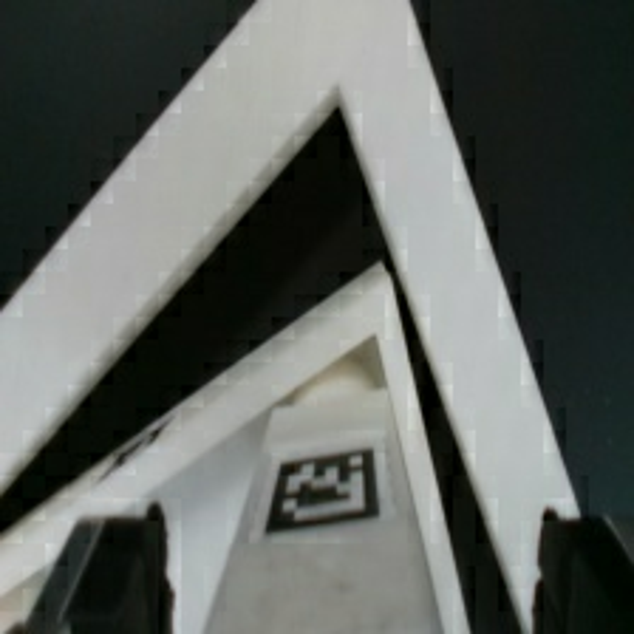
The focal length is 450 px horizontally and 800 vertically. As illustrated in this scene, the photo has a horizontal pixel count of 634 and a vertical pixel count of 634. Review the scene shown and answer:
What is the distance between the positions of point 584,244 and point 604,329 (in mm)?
17

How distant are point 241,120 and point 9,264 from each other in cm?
9.1

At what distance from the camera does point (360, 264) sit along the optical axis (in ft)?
0.469

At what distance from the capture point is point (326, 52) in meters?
0.114

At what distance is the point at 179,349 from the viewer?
14.8 centimetres

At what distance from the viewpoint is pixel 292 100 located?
0.378 feet

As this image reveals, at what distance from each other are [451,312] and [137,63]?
105 mm

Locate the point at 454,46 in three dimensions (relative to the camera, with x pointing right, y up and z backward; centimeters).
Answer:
(4.1, 4.6, -13.8)

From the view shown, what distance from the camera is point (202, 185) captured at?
118 mm

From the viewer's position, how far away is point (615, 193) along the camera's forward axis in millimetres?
139

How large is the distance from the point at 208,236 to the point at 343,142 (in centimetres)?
4.6

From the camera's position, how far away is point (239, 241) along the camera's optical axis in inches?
5.66

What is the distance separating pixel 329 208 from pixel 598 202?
8.3 cm

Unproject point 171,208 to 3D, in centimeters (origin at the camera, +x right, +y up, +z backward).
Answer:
(-4.0, 1.5, -11.8)

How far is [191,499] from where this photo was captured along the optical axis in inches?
5.99

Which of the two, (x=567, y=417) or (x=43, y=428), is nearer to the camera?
(x=43, y=428)

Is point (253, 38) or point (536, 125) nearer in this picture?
point (253, 38)

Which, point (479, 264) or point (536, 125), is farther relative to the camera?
point (536, 125)

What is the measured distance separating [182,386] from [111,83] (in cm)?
5.9

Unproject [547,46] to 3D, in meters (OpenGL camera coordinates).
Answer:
(0.069, 0.045, -0.136)

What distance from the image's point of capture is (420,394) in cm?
14.4
